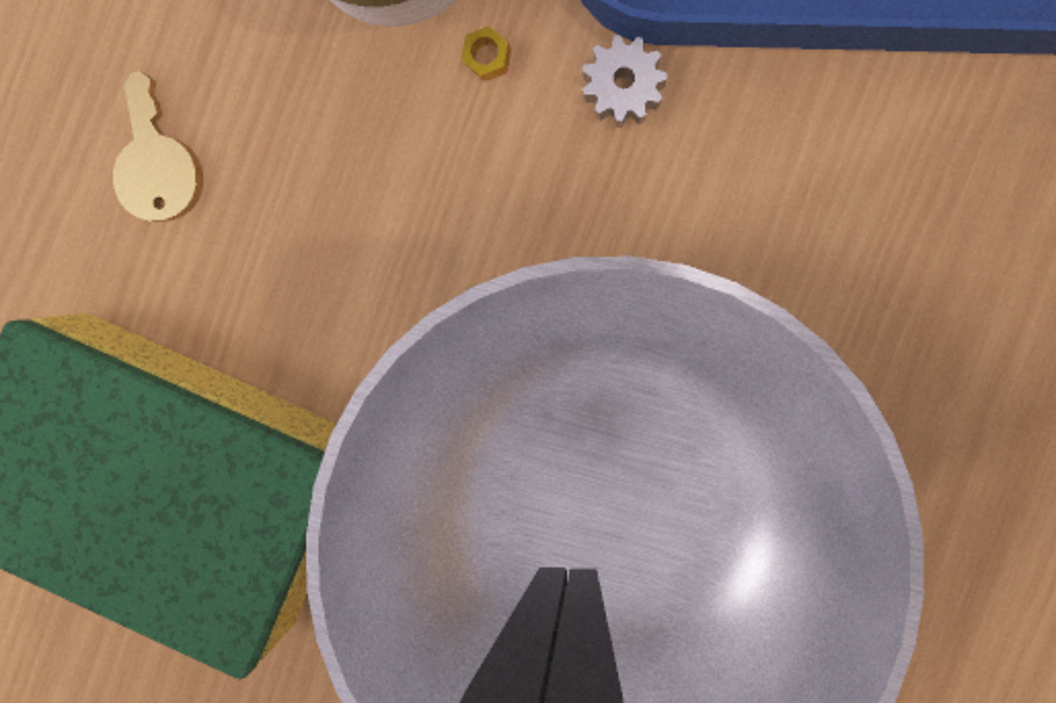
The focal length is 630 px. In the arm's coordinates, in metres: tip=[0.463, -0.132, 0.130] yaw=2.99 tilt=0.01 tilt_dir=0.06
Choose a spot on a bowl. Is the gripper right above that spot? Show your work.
Bowl: pixel (637, 482)
Where the gripper would land: (580, 502)
Offset right in the image ≈ 0.017 m
Offset up in the image ≈ 0.007 m
Image right, in the arm's axes = (cos(yaw), sin(yaw)) = (cos(2.99), sin(2.99)) = (-0.989, 0.151)
Image up, in the arm's axes = (-sin(yaw), cos(yaw)) = (-0.151, -0.989)
Move = offset right · image right + offset up · image up = 0.017 · (-0.989, 0.151) + 0.007 · (-0.151, -0.989) = (-0.018, -0.004) m
Target = tip + move = (0.463, -0.132) + (-0.018, -0.004) = (0.445, -0.136) m
Distance to move = √((-0.018)² + (-0.004)²) = 0.018 m
Lined up (within 0.02 m)? 0.018 < 0.02, so yes
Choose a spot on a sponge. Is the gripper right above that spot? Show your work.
Sponge: pixel (138, 488)
Where the gripper would land: (580, 502)
Offset right in the image ≈ -0.119 m
Offset up in the image ≈ 0.011 m
Image right, in the arm's axes = (cos(yaw), sin(yaw)) = (cos(2.99), sin(2.99)) = (-0.989, 0.151)
Image up, in the arm's axes = (-sin(yaw), cos(yaw)) = (-0.151, -0.989)
Move = offset right · image right + offset up · image up = -0.119 · (-0.989, 0.151) + 0.011 · (-0.151, -0.989) = (0.116, -0.029) m
Target = tip + move = (0.463, -0.132) + (0.116, -0.029) = (0.579, -0.161) m
Distance to move = √(0.116² + (-0.029)²) = 0.120 m
Lined up (within 0.02 m)? 0.120 ≥ 0.02, so no
